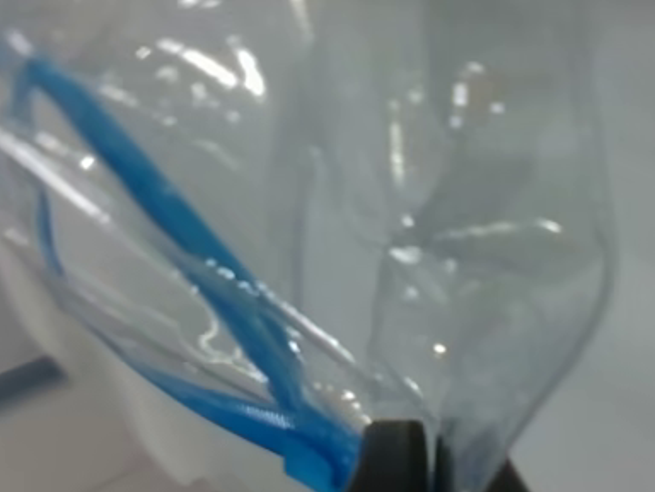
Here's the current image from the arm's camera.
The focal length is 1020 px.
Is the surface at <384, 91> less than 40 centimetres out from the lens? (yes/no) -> Yes
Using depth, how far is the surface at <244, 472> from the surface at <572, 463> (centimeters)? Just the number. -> 26.6
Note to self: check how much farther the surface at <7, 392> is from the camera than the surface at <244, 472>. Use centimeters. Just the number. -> 84.3
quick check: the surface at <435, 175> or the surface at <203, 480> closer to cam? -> surface at <435, 175>
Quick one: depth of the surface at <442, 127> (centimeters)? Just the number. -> 21.3
